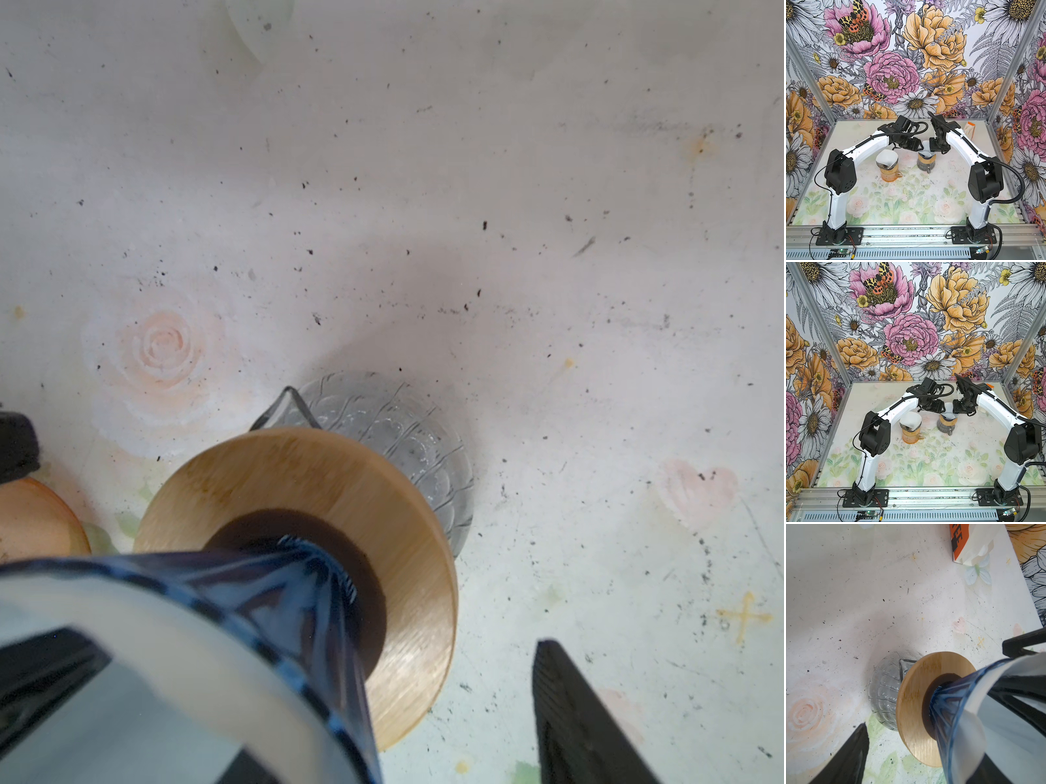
Which is closest to the camera between the spot at pixel x=70, y=204 and the spot at pixel x=450, y=63?
=> The spot at pixel x=450, y=63.
camera distance: the spot at pixel x=536, y=679 less than the spot at pixel x=319, y=312? Write 1 for yes and 0 for no.
=> 1
How far is the spot at pixel x=348, y=290 from me, looking through this camera, in mm?
=> 228 mm.
Check: the spot at pixel x=623, y=565 nearer than 500 mm to camera? Write 1 for yes and 0 for no.
=> 1
I'd like to know the distance between the spot at pixel x=536, y=679 and the spot at pixel x=348, y=290. Measure in mm.
=> 182 mm.
the depth at the spot at pixel x=677, y=577, in mm?
=> 206 mm.
